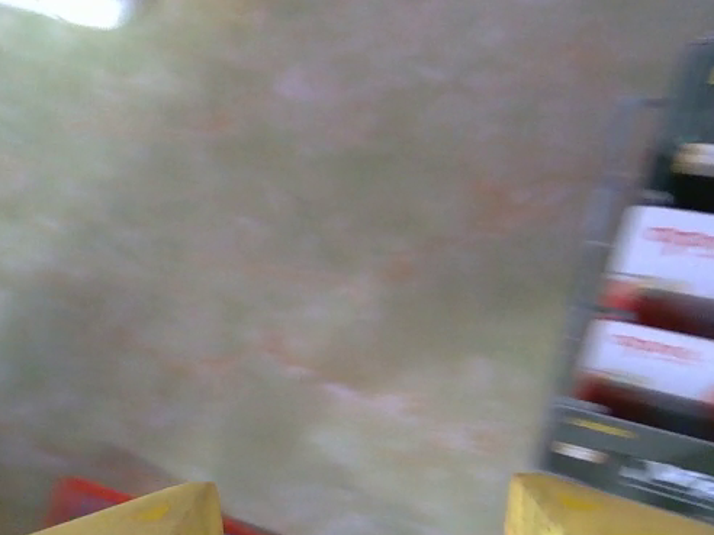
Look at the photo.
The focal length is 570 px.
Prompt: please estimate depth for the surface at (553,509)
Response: 7.6 centimeters

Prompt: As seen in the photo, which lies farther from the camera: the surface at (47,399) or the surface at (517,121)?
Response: the surface at (47,399)

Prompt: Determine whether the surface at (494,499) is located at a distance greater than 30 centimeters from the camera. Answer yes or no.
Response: no

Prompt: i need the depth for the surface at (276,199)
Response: 26.8 centimeters

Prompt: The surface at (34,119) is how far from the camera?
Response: 32.7 centimeters

